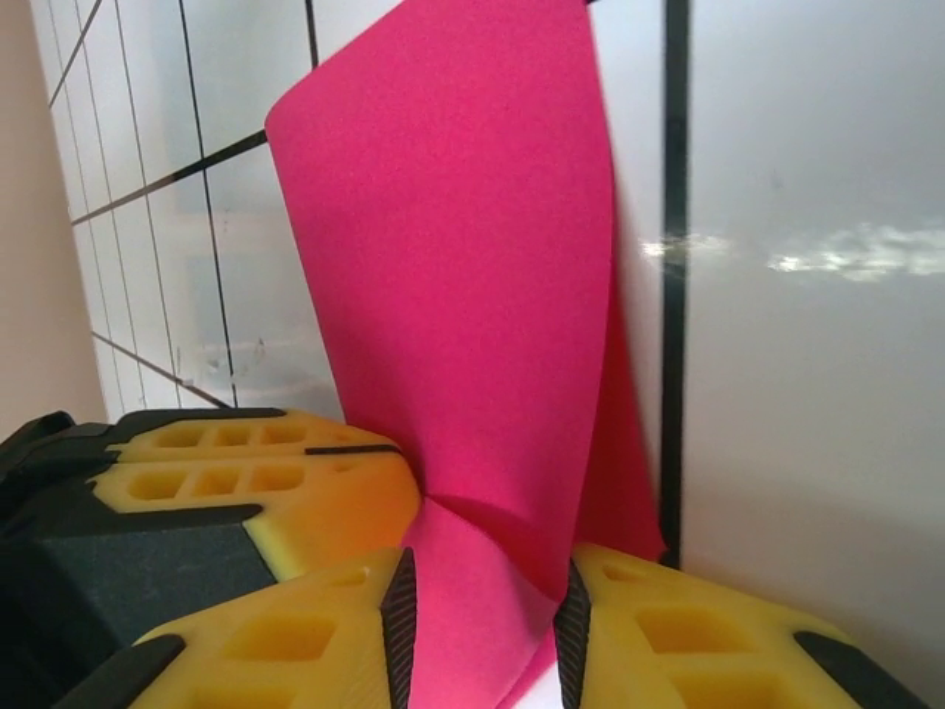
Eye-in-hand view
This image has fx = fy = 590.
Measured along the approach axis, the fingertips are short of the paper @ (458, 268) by 4.1 centimetres.
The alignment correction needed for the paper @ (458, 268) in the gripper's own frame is 0.5 centimetres to the left and 3.8 centimetres up.
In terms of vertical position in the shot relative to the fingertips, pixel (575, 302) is further up.
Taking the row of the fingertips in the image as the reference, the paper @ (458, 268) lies above it.
